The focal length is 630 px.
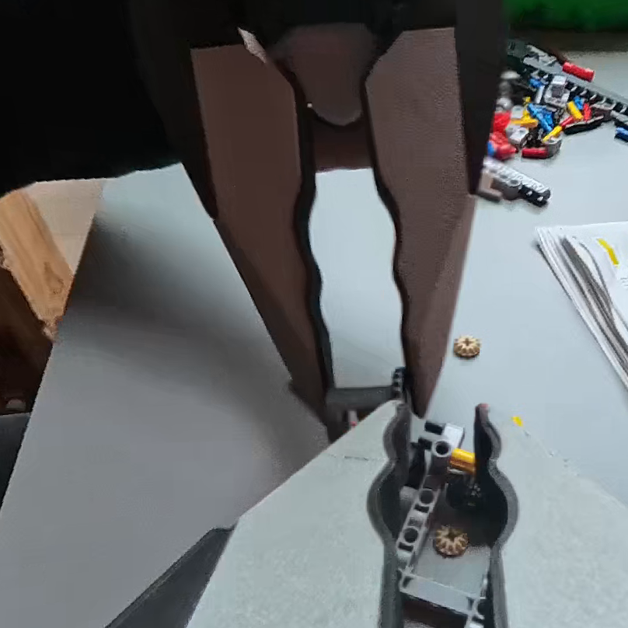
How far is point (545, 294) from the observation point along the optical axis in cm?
31.5

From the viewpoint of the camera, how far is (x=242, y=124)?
0.189 m

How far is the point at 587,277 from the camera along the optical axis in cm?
30.9

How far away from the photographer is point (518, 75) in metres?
0.486

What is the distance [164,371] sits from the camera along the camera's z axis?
0.299 meters

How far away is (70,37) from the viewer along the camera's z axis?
0.311 m

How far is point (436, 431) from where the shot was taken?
0.238 metres
